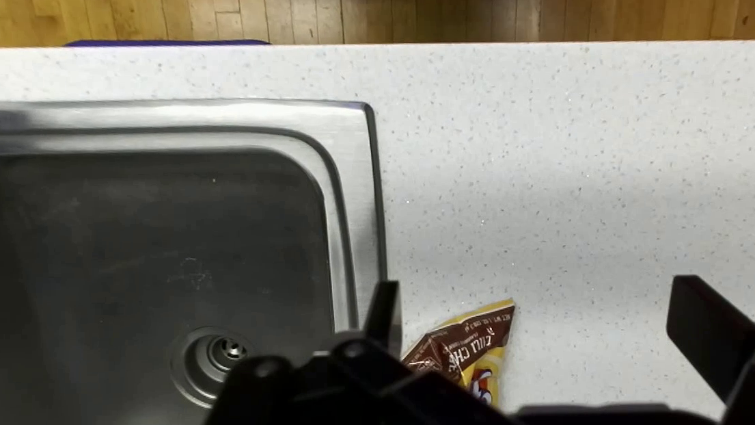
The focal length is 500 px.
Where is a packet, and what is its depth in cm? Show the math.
Position in the image: (471, 342)
Edge pixels: (420, 339), (504, 353)
Apparent size = √((504 - 420)² + (353 - 339)²) = 85 px
True size ≈ 7.7 cm
Distance = focal length × true size / apparent size = 500 × 7.7 / 85 = 45.3 cm
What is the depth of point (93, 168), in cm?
53.4
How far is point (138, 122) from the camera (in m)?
0.392
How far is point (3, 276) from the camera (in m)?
0.528
